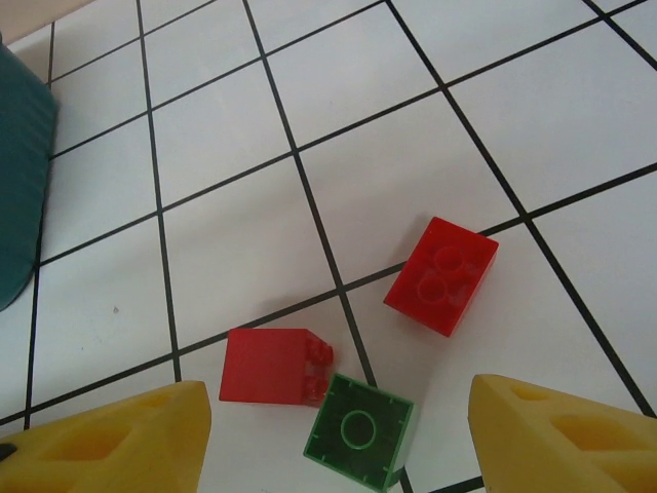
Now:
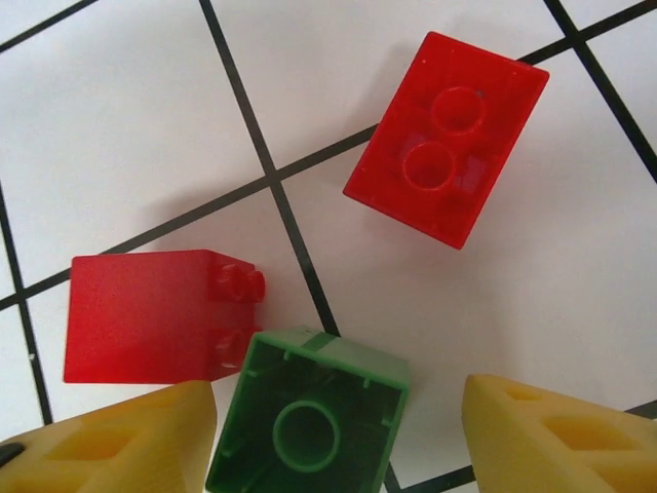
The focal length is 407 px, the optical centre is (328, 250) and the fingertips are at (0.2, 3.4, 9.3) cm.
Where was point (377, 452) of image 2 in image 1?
[396, 436]
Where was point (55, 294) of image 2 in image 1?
[197, 355]
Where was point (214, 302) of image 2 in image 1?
[307, 360]
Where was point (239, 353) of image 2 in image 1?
[319, 391]
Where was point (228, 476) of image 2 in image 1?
[315, 450]
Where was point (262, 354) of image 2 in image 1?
[337, 383]
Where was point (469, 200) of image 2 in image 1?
[454, 310]
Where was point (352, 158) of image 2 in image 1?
[390, 281]
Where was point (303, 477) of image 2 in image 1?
[355, 452]
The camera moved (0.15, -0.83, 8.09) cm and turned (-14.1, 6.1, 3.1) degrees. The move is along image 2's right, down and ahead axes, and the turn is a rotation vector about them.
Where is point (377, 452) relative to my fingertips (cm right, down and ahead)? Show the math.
Same point in image 1: (396, 436)
Lens distortion: small
Without the rotation = (396, 436) rotated by (14.1, -6.1, -3.1) degrees = (355, 321)
Disparity in y = 321 - 452 = -131 px
Pixels from centre = 321 - 250 = 71 px
Depth = (focal length * move down - pixels from centre * move ahead) / disparity = (407 * (-0.83) - 71 * 8.09) / (-131) = (-337.81 - 574.39) / (-131) = -912.2 / (-131) = 7.0 cm
Right of the camera = (x - centre x) * depth / focal length = (377 - 328) * 7.0 / 407 = 0.8 cm
Down from the camera = (y - centre y) * depth / focal length = (452 - 250) * 7.0 / 407 = 3.5 cm
Offset = (right, down, depth) - fingertips = (0.8, 3.5, 7.0) - (0.2, 3.4, 9.3) = (0.6, 0.1, -2.3) cm
Between the fingers? yes
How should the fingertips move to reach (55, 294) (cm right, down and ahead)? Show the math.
Same point in image 1: (197, 355)
Lens distortion: small
Without the rotation = (197, 355) rotated by (14.1, -6.1, -3.1) degrees = (156, 263)
Disparity in x = 156 - 55 = 101 px
Pixels from centre = 156 - 328 = -172 px
Depth = (focal length * move right - pixels from centre * move ahead) / disparity = (407 * 0.15 - (-172) * 8.09) / 101 = (61.05 - (-1391.48)) / 101 = 1452.53 / 101 = 14.4 cm
Right of the camera = (x - centre x) * depth / focal length = (55 - 328) * 14.4 / 407 = -9.7 cm
Down from the camera = (y - centre y) * depth / focal length = (294 - 250) * 14.4 / 407 = 1.6 cm
Offset = (right, down, depth) - fingertips = (-9.7, 1.6, 14.4) - (0.2, 3.4, 9.3) = (-9.9, -1.8, 5.1) cm
Between the fingers? no
